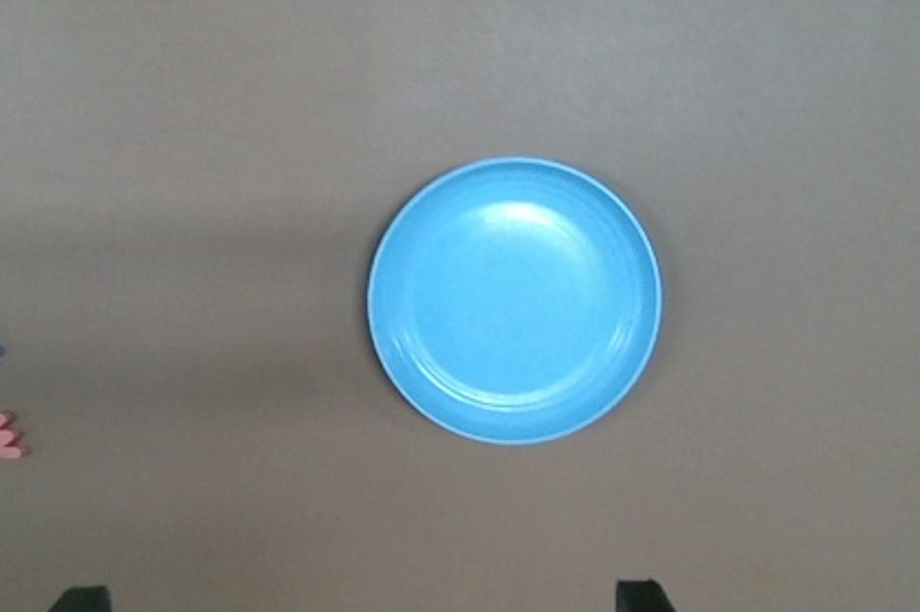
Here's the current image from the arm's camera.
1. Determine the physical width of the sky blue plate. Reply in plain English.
Width-wise, the sky blue plate comes in at 19.8 centimeters.
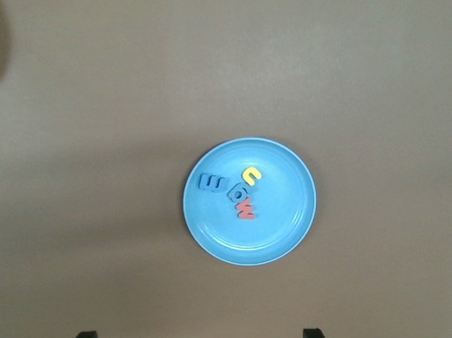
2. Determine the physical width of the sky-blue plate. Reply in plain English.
Width-wise, the sky-blue plate comes in at 19.8 centimeters.
